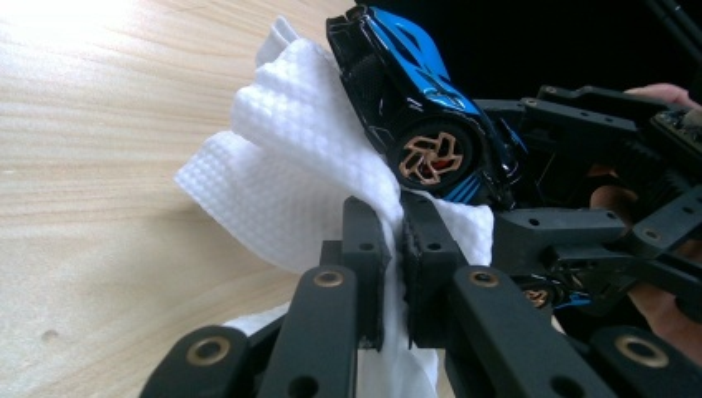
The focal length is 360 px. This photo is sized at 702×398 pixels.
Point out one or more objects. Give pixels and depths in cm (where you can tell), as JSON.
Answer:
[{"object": "bronze-spoked wheel", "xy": [429, 156], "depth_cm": 10.2}, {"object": "white wipe", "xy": [307, 181]}]

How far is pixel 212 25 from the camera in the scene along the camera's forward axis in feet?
0.78

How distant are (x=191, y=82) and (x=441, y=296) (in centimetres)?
18.3

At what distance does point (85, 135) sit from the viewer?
139 mm

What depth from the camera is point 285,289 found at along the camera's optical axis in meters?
0.17

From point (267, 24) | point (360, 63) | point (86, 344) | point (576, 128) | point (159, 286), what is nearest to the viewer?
point (360, 63)

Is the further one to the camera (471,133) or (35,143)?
(35,143)

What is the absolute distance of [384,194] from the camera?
0.307 feet

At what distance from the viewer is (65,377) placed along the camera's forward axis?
0.10 m

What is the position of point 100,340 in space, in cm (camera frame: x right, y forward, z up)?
(-7.7, 10.9, -4.3)

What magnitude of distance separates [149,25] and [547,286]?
233 mm

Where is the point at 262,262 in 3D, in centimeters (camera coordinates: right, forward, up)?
(-4.1, 16.7, -2.9)

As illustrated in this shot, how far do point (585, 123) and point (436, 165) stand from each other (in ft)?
0.33

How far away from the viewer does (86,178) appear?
131 millimetres

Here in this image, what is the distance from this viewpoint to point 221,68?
0.22 meters

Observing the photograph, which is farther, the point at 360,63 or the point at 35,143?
the point at 35,143

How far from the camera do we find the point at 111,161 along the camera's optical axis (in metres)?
0.14

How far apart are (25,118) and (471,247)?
0.16 m
